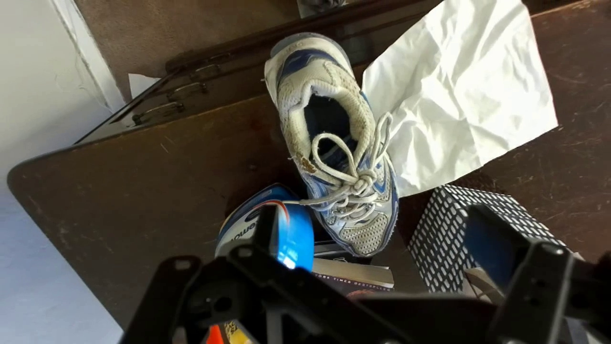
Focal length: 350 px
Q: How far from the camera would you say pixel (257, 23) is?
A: Approximately 1059 mm
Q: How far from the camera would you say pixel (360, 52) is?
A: Approximately 407 mm
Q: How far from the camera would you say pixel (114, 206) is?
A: Approximately 436 mm
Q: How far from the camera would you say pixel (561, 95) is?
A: Approximately 404 mm
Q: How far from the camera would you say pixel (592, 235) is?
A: Approximately 503 mm
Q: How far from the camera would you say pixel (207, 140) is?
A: Approximately 403 mm
